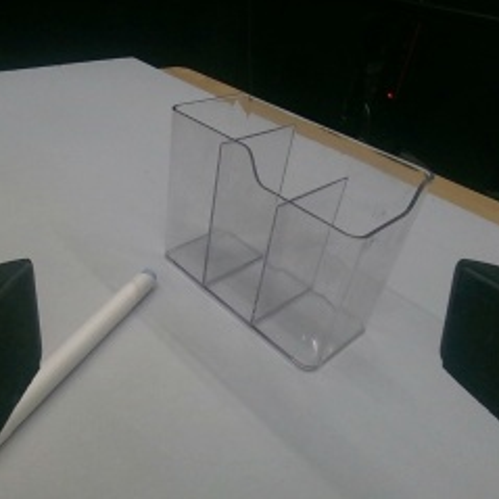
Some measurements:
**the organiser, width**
Best guess: 12.8 cm.

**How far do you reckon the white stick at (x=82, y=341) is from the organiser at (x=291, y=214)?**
Around 11.9 cm, point to point.

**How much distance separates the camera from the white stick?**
The camera is 22.6 cm from the white stick.

